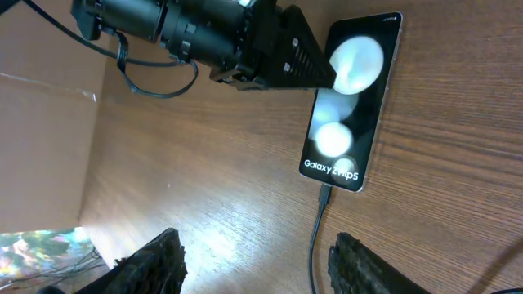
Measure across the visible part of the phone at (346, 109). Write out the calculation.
Physical size: about 16.6 cm
Edges: (328, 184), (369, 16)
Apparent size = sqrt((369 - 328)^2 + (184 - 16)^2) = 173 px
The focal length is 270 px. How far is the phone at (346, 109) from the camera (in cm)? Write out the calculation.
Depth = focal length * physical size / apparent size = 270 * 16.6 / 173 = 25.9 cm
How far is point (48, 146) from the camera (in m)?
0.711
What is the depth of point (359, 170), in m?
0.242
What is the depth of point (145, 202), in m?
0.521
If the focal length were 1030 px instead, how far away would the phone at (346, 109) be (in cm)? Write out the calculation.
Depth = focal length * physical size / apparent size = 1030 * 16.6 / 173 = 98.8 cm
